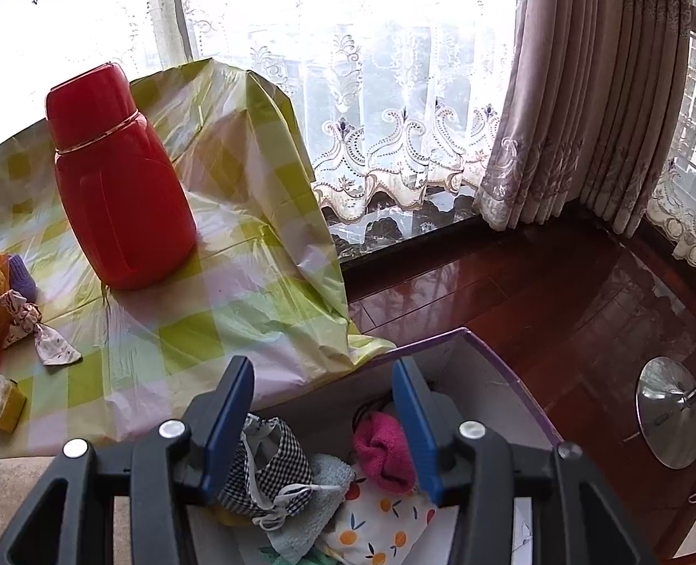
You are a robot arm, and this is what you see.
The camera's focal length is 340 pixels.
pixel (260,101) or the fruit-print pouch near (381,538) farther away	pixel (260,101)
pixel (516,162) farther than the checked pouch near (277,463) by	29.7 in
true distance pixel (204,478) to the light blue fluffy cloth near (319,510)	8.7 in
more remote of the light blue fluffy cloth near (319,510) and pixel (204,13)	pixel (204,13)
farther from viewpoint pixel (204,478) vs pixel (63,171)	pixel (63,171)
